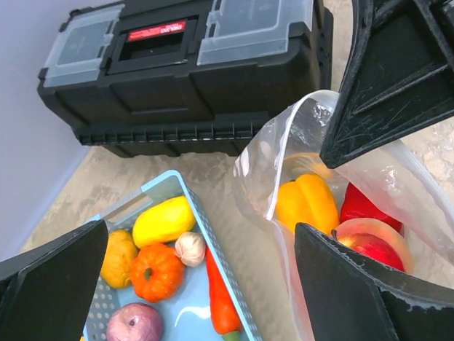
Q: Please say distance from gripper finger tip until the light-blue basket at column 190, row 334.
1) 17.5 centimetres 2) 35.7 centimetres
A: 2) 35.7 centimetres
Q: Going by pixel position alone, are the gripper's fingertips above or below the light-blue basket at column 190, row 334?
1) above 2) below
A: 1) above
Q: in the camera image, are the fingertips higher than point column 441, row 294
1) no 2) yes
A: 2) yes
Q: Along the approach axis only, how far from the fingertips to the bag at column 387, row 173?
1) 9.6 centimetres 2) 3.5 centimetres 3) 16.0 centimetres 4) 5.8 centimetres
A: 4) 5.8 centimetres
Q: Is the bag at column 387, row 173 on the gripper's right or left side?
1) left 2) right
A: 2) right
